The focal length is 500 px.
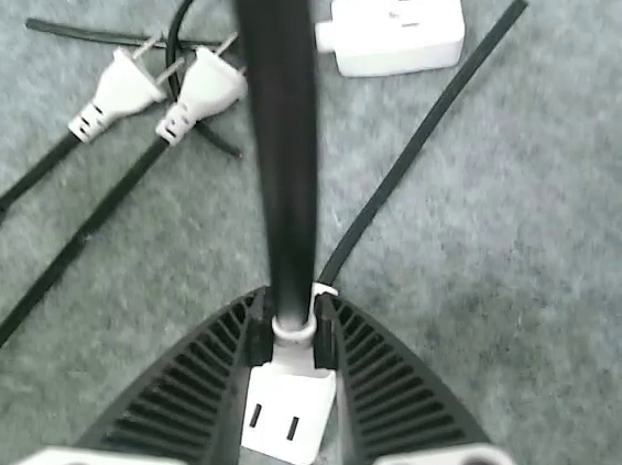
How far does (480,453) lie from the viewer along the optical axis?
76mm

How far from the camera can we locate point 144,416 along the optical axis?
85mm

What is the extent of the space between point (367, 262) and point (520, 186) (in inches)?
2.62

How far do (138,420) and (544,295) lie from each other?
151 millimetres

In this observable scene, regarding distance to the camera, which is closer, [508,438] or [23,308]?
[508,438]

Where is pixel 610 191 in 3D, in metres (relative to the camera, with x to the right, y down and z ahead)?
(0.114, -0.016, 0.191)

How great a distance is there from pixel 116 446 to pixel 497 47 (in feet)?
0.668

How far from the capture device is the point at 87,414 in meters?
0.184

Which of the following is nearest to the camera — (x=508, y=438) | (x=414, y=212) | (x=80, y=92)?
(x=508, y=438)

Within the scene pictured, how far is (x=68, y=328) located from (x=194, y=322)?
4.9 centimetres

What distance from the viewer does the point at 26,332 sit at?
19.5cm

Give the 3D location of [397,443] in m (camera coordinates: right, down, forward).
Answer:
(0.014, 0.034, 0.082)

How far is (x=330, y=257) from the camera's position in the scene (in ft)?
0.624

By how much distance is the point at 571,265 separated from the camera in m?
0.185

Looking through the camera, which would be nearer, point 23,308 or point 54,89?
point 23,308

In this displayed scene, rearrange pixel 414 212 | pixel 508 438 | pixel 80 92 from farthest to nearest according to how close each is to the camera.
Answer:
pixel 80 92, pixel 414 212, pixel 508 438

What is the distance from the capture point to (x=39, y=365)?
0.191 metres

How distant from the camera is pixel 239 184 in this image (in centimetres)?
20.3

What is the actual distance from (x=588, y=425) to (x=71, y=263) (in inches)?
7.89

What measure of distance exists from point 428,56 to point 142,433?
6.83 inches

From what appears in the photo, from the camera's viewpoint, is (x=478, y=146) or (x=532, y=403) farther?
(x=478, y=146)

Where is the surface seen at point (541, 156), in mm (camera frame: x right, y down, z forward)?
(90, -30, 196)

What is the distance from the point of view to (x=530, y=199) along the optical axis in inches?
7.58
